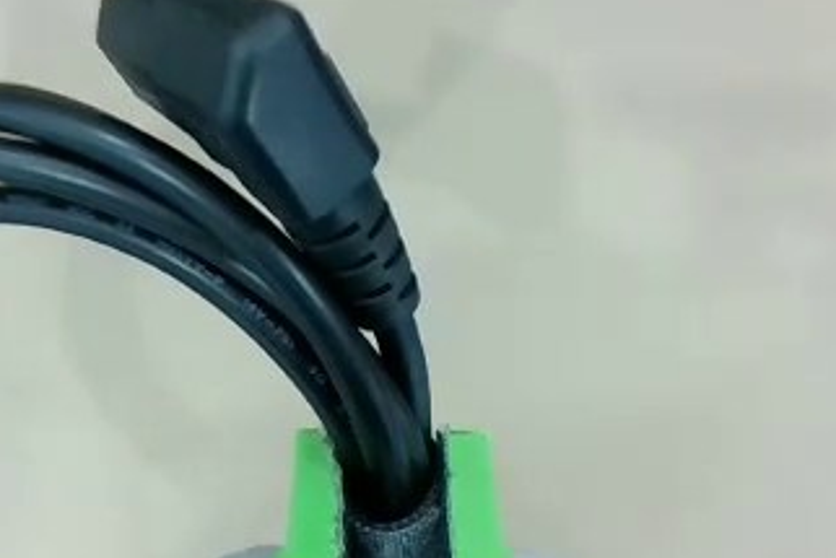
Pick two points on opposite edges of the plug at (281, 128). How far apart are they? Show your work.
Physical span ~ 1.6 cm
Edge pixels: (234, 175), (338, 73)
Apparent span = sqrt((338 - 234)**2 + (175 - 73)**2) = 146 px
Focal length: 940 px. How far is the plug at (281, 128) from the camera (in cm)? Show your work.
Distance from the camera = focal length * physical span / apparent span = 940 * 1.6 / 146 = 10.3 cm
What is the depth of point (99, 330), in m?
0.30
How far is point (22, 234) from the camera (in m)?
0.28
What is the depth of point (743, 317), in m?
0.32
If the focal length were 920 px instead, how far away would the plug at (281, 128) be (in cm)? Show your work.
Distance from the camera = focal length * physical span / apparent span = 920 * 1.6 / 146 = 10.1 cm
